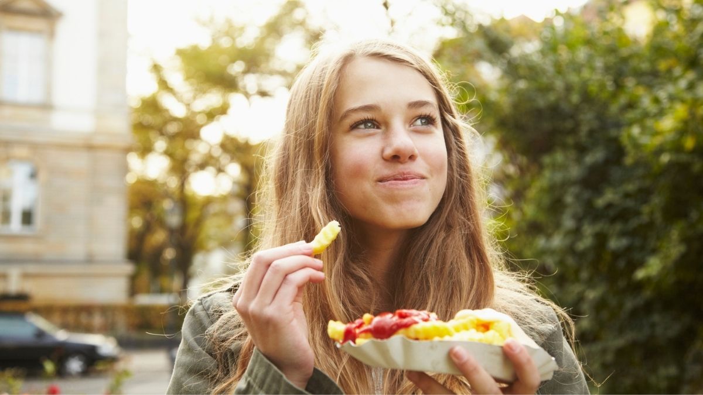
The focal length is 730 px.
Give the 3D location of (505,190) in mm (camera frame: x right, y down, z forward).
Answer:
(1930, -88, 9094)

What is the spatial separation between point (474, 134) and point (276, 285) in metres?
1.78

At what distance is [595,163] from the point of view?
7.26m

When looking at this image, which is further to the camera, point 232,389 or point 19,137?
point 19,137

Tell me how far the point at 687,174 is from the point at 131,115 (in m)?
24.2

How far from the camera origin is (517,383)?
155 centimetres

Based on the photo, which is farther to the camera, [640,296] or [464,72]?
[464,72]

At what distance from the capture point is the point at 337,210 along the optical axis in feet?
7.56

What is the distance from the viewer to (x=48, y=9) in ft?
80.2

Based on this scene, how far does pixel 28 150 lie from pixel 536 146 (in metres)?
20.9

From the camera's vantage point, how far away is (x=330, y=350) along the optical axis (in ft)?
6.89

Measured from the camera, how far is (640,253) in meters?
6.68

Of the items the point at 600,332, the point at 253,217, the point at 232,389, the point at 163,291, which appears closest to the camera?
the point at 232,389

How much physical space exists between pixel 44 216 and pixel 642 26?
19502mm

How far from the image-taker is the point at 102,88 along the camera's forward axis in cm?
2483

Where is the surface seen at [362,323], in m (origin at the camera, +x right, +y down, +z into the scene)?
(0.02, 0.28, 1.60)

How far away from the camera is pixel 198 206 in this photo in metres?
34.4

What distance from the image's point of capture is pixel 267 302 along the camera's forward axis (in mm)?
1644

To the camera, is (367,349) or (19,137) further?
(19,137)

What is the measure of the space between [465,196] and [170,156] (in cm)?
2669

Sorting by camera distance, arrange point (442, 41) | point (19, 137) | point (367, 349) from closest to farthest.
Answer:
1. point (367, 349)
2. point (442, 41)
3. point (19, 137)

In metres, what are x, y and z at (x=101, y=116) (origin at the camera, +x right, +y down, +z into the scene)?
(-8.56, -2.77, 24.92)

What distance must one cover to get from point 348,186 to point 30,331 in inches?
606
